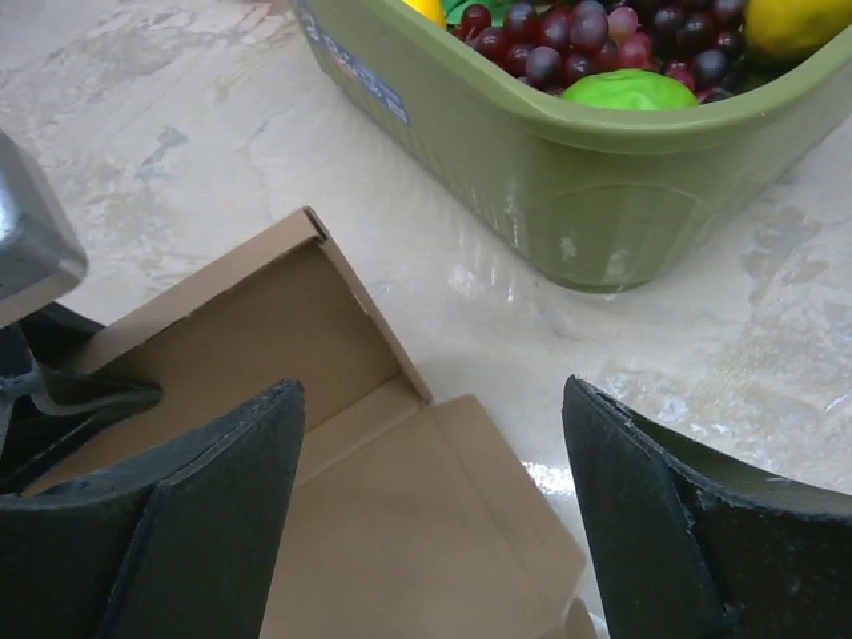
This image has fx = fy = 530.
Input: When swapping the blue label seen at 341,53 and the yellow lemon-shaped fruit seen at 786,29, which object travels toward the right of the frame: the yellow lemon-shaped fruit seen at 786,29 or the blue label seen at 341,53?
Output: the blue label
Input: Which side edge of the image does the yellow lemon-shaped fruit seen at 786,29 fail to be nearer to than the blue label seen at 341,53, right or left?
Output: left
